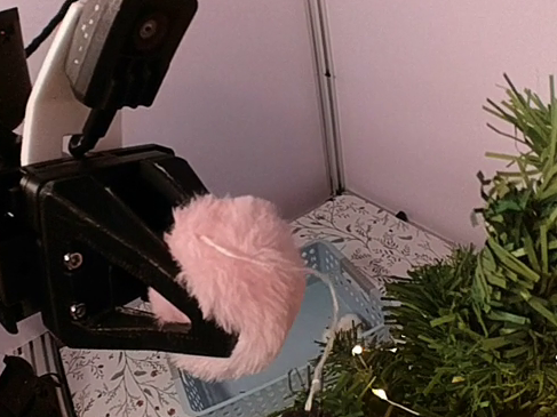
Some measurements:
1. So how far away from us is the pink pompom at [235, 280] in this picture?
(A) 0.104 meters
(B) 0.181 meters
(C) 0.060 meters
A
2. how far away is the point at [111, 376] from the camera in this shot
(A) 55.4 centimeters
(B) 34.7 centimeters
A
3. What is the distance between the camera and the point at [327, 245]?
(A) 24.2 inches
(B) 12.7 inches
A
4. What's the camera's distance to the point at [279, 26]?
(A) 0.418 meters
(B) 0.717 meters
B
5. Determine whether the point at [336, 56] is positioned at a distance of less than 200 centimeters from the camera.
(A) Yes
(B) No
A
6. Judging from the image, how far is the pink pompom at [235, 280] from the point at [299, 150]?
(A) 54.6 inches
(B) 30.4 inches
B
